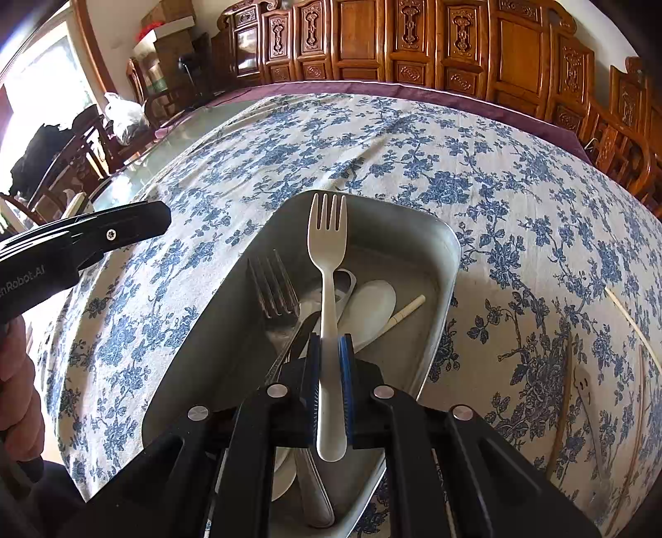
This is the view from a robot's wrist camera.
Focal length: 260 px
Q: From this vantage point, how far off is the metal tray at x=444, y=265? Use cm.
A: ~15.2 centimetres
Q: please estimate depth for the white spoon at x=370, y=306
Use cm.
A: ~16.1 centimetres
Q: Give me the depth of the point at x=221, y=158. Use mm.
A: ~351 millimetres
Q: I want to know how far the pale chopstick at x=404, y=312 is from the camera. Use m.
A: ~0.165 metres
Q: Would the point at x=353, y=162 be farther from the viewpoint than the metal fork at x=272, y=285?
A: yep
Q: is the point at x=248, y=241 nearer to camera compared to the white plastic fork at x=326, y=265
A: nope
